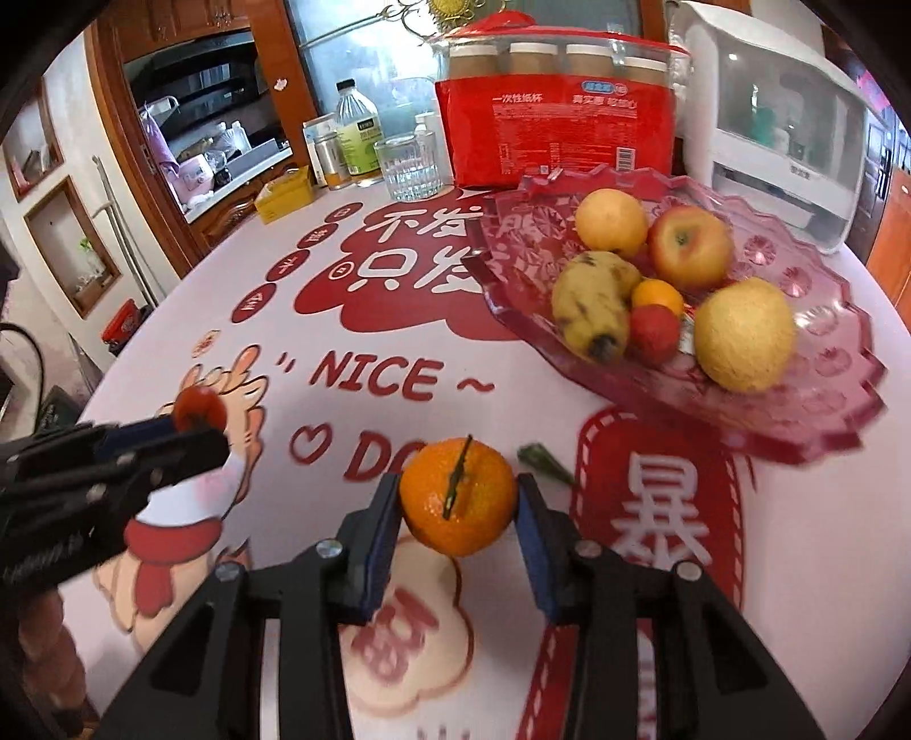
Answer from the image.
the bright orange mandarin seen at (x=459, y=504) vs the red apple seen at (x=690, y=246) nearer	the bright orange mandarin
farther one between the green leaf scrap seen at (x=544, y=458) and the banana seen at (x=593, y=304)	the green leaf scrap
